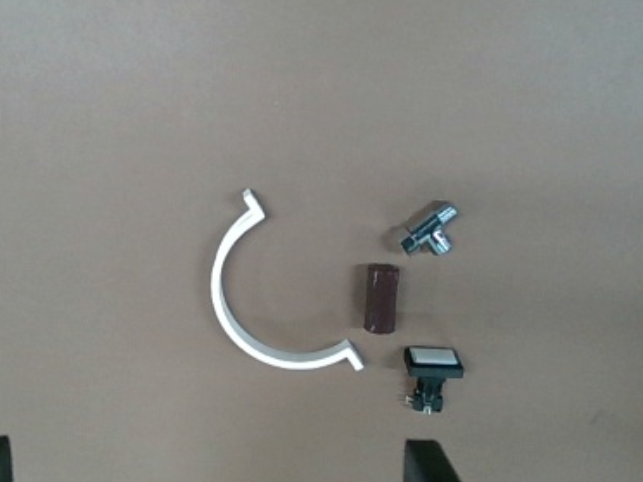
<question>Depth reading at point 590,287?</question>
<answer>66.4 centimetres.</answer>
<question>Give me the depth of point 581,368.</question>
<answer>68.3 centimetres.</answer>
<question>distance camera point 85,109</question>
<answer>59.4 centimetres.</answer>
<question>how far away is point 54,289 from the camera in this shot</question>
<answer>63.0 centimetres.</answer>
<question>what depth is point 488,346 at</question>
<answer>67.1 centimetres.</answer>
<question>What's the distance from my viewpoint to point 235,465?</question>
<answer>68.5 centimetres.</answer>
